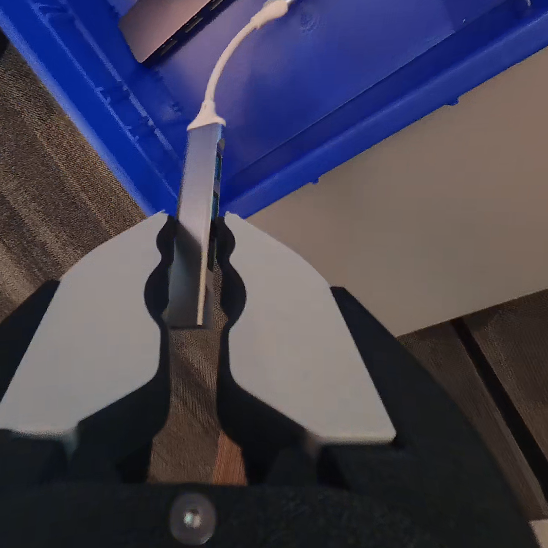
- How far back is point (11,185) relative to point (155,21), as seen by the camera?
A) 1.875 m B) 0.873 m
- B
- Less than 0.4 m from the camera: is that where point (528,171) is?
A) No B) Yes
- B
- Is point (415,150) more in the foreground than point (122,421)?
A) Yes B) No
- B
